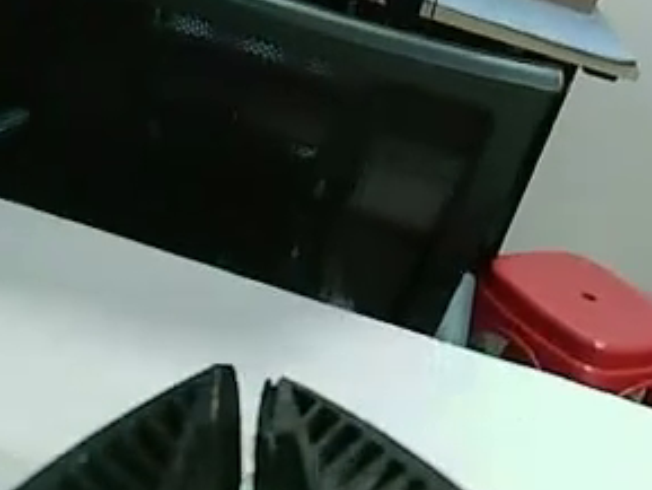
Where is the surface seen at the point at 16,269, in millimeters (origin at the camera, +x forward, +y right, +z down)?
(578, -177, 14)

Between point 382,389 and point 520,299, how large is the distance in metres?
1.069

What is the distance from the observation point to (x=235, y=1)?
553mm

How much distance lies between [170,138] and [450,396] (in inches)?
10.20

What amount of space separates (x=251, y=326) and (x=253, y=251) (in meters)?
0.137

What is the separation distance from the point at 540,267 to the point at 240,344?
1217 millimetres

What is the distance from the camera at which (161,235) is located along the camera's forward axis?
0.747 meters

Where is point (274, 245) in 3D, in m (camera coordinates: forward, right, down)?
(0.714, -0.037, 0.000)

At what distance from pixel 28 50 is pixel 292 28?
0.780 ft

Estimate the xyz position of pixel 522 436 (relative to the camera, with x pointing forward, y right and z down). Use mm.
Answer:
(580, 111, 109)

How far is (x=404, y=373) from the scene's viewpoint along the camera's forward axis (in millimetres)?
599

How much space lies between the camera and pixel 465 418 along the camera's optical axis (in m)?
0.580

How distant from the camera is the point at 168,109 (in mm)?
677

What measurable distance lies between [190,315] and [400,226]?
0.162m

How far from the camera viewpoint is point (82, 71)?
0.687 m

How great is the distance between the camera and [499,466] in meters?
0.550

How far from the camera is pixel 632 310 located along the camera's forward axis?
5.485ft

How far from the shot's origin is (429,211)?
658 millimetres
